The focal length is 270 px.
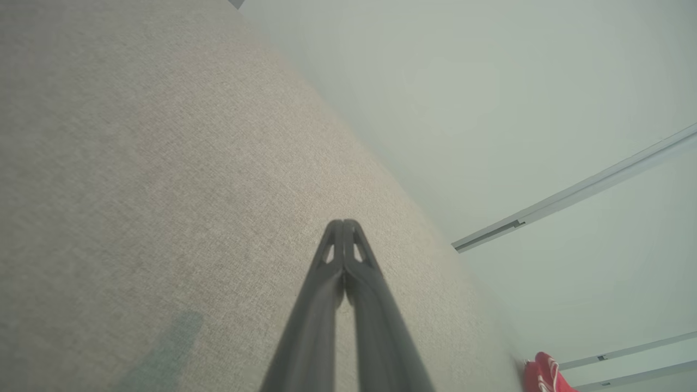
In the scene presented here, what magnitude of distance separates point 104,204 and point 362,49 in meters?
0.614

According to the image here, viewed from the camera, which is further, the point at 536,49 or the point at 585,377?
the point at 585,377

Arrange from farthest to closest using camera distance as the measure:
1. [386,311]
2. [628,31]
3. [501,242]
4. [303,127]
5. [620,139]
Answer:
1. [501,242]
2. [620,139]
3. [628,31]
4. [303,127]
5. [386,311]

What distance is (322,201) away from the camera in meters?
0.269

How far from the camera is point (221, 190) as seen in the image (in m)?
0.190

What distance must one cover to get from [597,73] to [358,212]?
660mm

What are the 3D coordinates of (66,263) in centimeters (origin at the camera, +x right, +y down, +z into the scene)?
(-12.8, 3.4, 11.6)

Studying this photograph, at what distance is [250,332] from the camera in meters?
0.161

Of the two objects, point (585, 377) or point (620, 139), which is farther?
point (585, 377)

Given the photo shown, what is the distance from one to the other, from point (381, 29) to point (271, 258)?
0.577 m

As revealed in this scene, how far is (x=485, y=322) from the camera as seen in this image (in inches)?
17.48

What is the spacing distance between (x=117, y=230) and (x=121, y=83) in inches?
4.18

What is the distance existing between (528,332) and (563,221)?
0.523 metres

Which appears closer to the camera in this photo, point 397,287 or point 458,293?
point 397,287

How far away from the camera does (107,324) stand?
0.117 metres

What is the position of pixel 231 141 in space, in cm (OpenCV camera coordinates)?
(-9.5, -4.0, 22.0)

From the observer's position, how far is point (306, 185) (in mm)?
263

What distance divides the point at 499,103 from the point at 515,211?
355 mm

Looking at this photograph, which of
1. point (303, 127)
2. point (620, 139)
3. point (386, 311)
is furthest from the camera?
point (620, 139)

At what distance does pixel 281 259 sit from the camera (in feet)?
0.653

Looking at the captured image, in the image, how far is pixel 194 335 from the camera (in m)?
0.140

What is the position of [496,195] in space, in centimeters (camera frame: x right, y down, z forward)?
(44.6, 1.8, 79.1)

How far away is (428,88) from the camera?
64.9 cm
